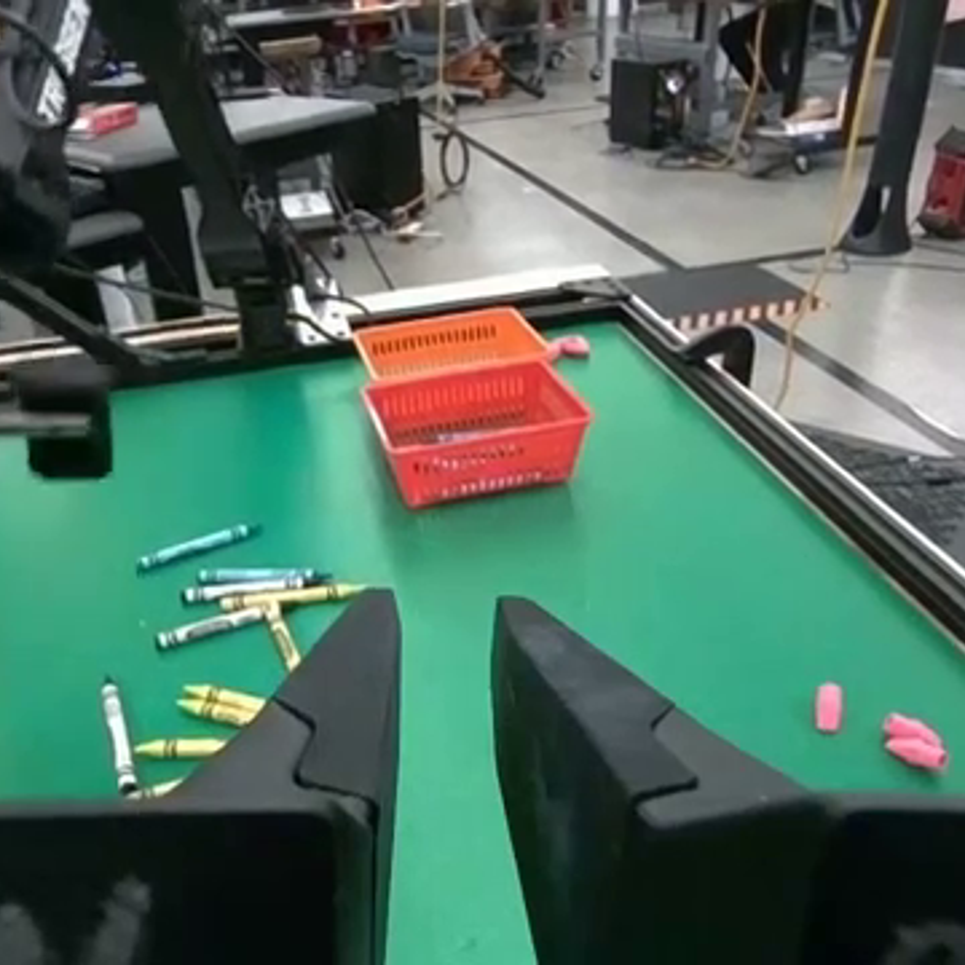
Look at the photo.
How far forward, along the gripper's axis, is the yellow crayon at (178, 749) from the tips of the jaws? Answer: Around 0.28 m
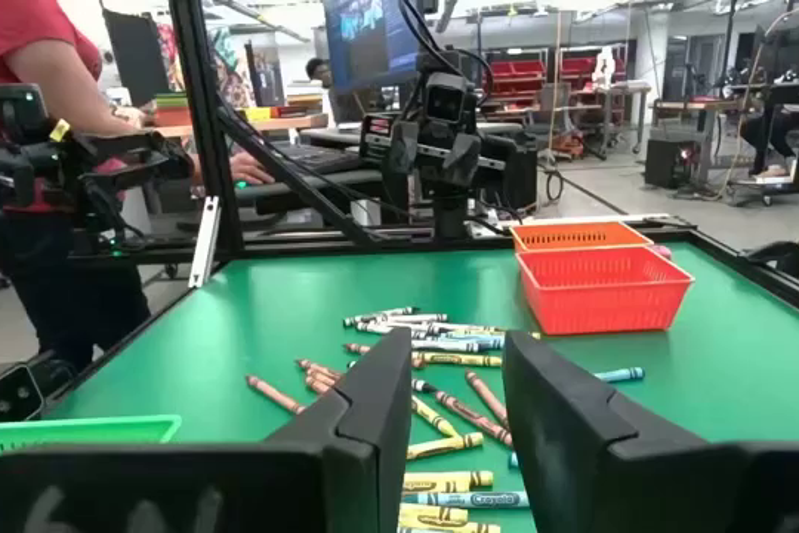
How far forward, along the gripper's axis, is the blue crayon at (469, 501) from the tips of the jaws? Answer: Around 0.13 m
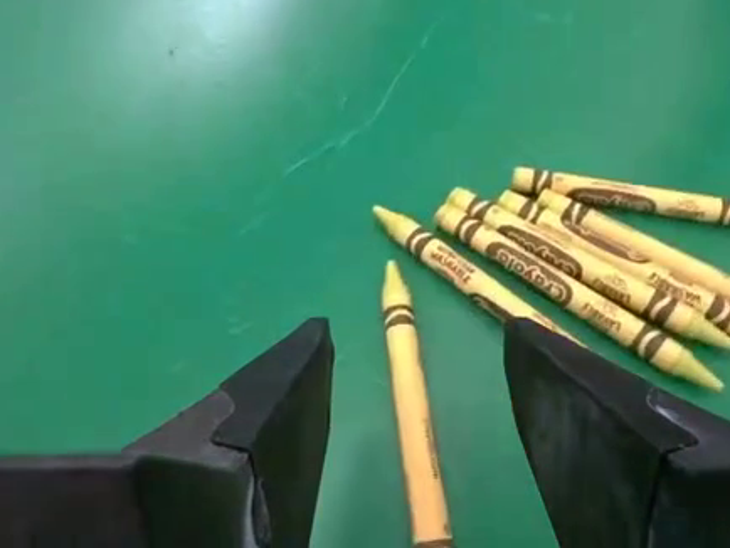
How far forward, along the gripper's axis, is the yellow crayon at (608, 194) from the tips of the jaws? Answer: Around 0.09 m
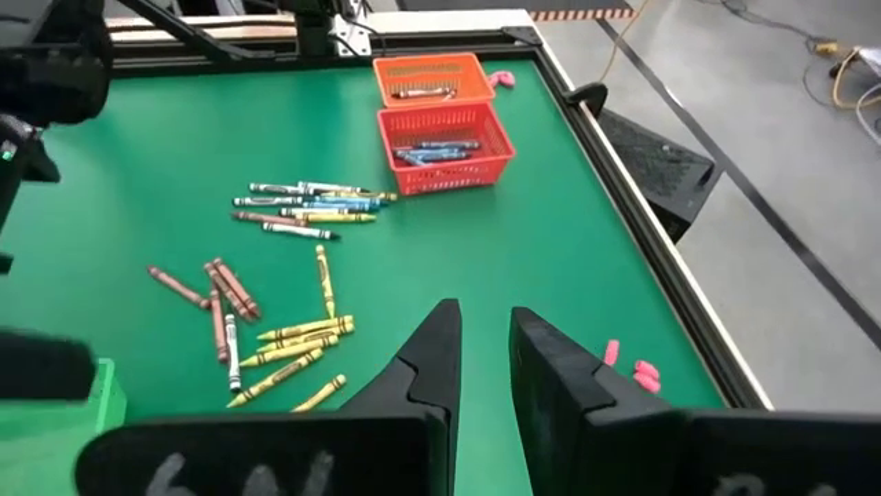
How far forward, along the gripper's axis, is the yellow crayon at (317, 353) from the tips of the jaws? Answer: Around 0.26 m
